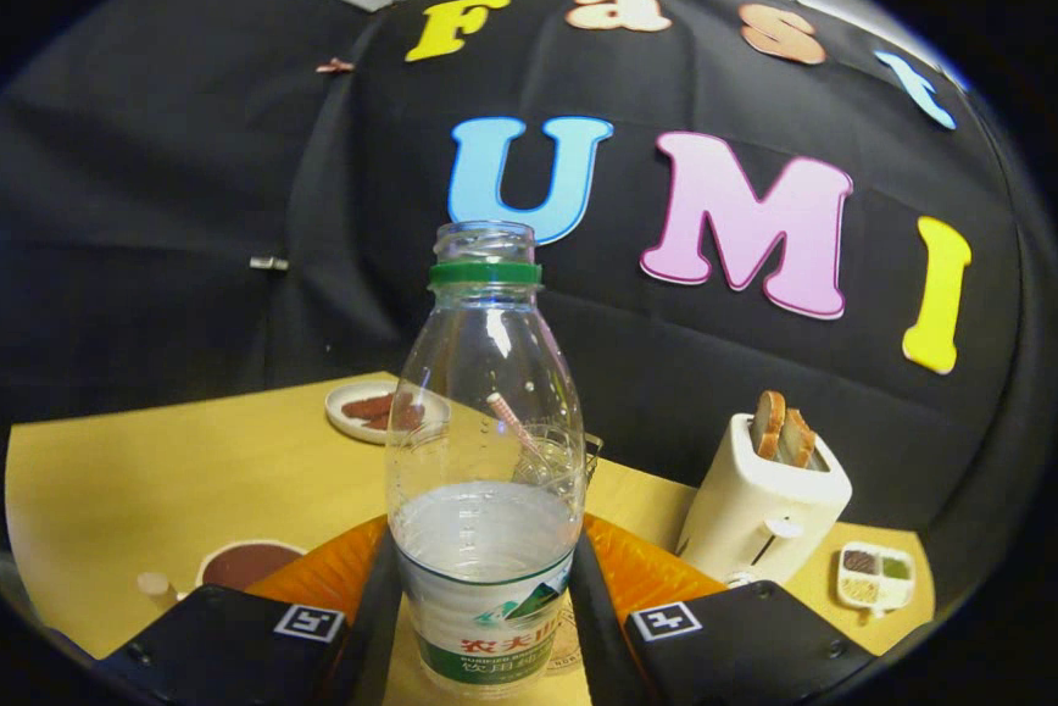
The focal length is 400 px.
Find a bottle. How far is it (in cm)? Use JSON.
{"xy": [486, 482], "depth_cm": 9.3}
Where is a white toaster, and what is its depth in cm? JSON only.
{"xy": [768, 504], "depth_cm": 23.4}
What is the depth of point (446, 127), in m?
0.76
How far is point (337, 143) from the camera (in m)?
0.94
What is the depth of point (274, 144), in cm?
86.2
